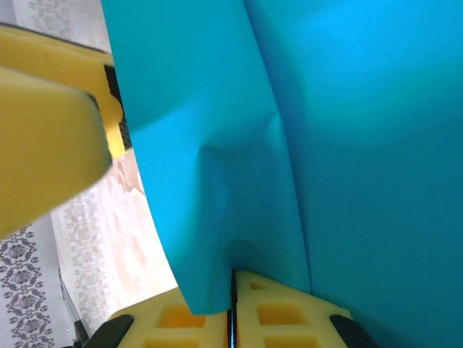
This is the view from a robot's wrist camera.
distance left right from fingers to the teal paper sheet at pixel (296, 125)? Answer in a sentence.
The horizontal offset in the image from the tool tip to the teal paper sheet at pixel (296, 125) is 15 mm right.
